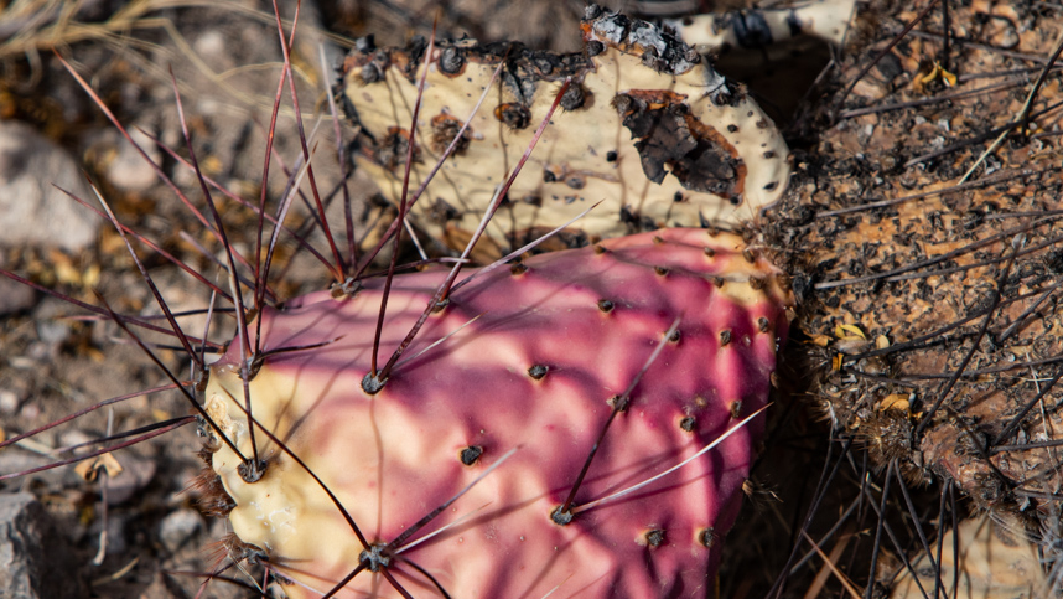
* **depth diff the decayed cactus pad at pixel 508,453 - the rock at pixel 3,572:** -4.9 cm
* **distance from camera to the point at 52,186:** 31.9 cm
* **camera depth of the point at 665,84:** 22.5 cm
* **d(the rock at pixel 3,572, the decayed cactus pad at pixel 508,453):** 12.4 cm
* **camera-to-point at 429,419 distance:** 20.2 cm
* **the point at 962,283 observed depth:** 22.4 cm
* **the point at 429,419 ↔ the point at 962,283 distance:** 10.9 cm
